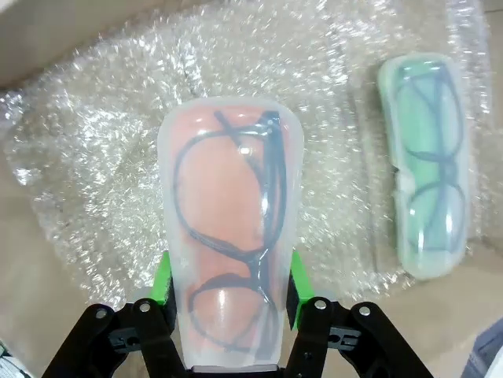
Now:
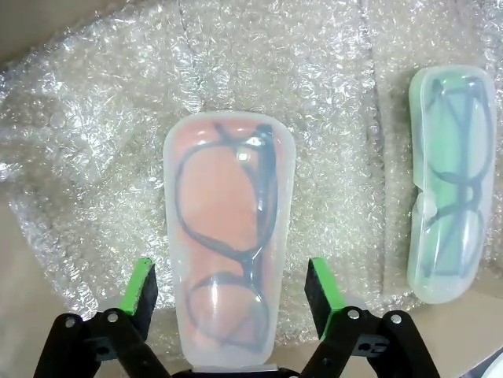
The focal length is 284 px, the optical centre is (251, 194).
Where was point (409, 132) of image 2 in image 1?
[383, 118]
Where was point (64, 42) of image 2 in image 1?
[74, 62]
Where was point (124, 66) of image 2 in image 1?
[127, 79]
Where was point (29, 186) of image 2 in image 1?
[48, 188]
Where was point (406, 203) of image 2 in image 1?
[388, 184]
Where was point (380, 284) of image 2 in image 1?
[372, 263]
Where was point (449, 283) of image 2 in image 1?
[439, 258]
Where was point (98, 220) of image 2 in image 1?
[111, 215]
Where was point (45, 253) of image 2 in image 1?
[63, 248]
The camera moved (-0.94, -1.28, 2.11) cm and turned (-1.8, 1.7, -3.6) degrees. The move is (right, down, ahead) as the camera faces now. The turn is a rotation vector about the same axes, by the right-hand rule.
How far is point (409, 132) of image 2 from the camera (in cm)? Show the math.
In image 1: (383, 118)
Lens distortion: too large to triangulate
Depth ≈ 15.2 cm
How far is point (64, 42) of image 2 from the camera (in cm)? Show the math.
In image 1: (74, 62)
Lens distortion: too large to triangulate
Depth ≈ 10.9 cm
